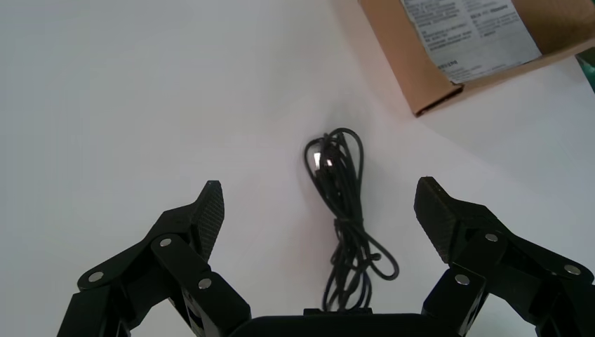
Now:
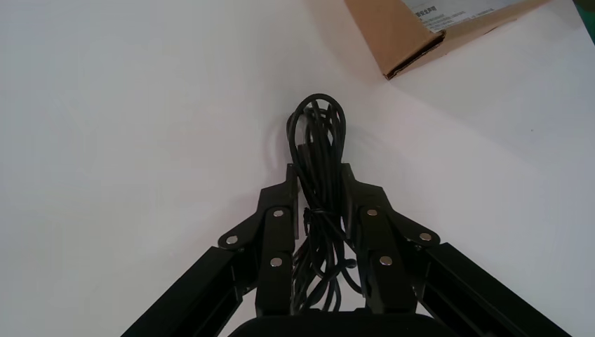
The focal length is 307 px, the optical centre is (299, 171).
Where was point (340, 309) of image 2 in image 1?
[373, 298]
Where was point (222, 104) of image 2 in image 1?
[288, 129]
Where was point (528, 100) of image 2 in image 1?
[536, 140]
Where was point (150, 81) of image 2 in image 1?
[238, 108]
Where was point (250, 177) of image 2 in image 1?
[306, 187]
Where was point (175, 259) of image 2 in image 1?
[247, 244]
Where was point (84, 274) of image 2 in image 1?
hidden
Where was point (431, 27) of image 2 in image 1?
[453, 77]
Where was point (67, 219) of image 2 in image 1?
[175, 206]
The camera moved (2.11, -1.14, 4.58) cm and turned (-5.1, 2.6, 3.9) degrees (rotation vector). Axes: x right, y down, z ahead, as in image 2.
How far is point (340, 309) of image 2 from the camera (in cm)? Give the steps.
Match in image 1: (373, 298)
Lens distortion: small
Corrected for the turn = (373, 298) rotated by (5.1, -2.6, -3.9) degrees = (364, 261)
Disparity in y = 261 - 309 = -48 px
Pixels from centre = 261 - 171 = 90 px
Depth = (focal length * move down - pixels from centre * move ahead) / disparity = (307 * (-1.14) - 90 * 4.58) / (-48) = (-349.98 - 412.2) / (-48) = -762.18 / (-48) = 15.9 cm
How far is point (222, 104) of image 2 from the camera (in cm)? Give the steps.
Match in image 1: (288, 129)
Lens distortion: small
Corrected for the turn = (288, 129) rotated by (5.1, -2.6, -3.9) degrees = (270, 102)
Disparity in x = 270 - 222 = 48 px
Pixels from centre = 270 - 299 = -29 px
Depth = (focal length * move right - pixels from centre * move ahead) / disparity = (307 * 2.11 - (-29) * 4.58) / 48 = (647.77 - (-132.82)) / 48 = 780.59 / 48 = 16.3 cm
